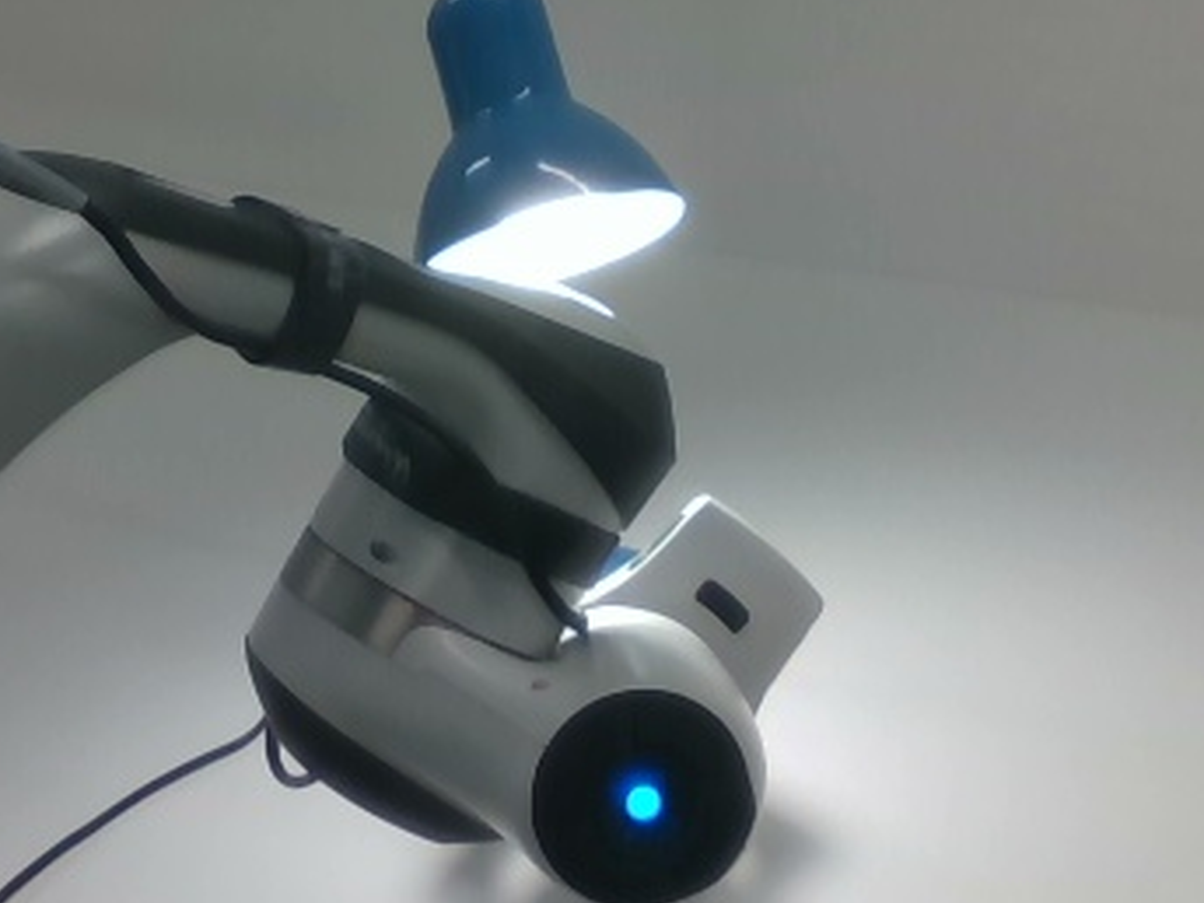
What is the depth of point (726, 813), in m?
0.652
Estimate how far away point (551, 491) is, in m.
0.684
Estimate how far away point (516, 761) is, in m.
0.652
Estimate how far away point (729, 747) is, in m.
0.653
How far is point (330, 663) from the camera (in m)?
0.685
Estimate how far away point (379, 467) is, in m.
0.696
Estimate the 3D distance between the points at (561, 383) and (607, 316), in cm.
4.0
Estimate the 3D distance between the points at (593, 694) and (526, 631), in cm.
5.0
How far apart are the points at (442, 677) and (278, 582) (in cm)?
7.4
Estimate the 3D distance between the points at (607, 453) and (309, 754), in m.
0.139
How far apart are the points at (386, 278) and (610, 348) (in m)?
0.087
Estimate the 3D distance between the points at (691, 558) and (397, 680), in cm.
16.2
